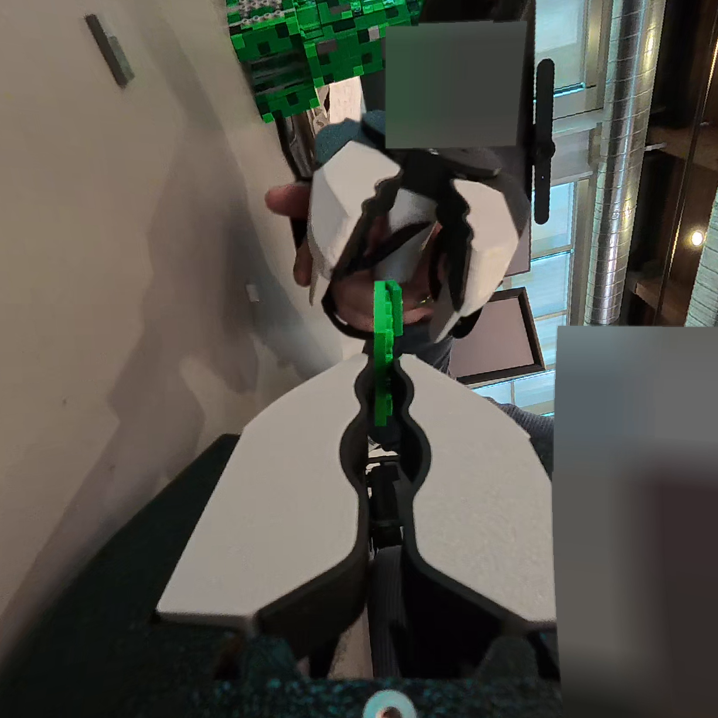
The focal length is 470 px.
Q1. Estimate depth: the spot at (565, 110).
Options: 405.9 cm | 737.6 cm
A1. 405.9 cm

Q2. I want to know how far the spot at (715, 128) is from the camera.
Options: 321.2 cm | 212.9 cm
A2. 321.2 cm

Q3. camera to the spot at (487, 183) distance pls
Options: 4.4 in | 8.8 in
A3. 8.8 in

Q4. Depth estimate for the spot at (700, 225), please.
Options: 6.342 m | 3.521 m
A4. 3.521 m

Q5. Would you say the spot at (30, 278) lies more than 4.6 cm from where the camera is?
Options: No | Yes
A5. Yes

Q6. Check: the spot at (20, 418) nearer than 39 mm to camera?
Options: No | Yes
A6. No

